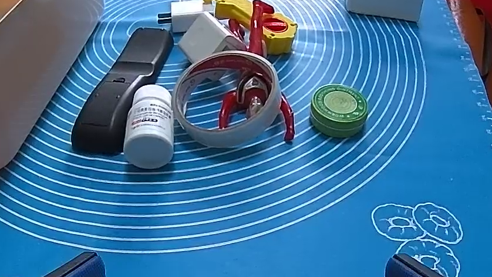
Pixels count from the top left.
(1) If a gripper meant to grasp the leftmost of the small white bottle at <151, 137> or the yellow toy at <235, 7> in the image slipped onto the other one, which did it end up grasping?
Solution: the yellow toy
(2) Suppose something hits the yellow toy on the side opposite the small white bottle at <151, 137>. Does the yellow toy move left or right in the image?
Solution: left
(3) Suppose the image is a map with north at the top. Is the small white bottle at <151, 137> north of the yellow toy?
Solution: no
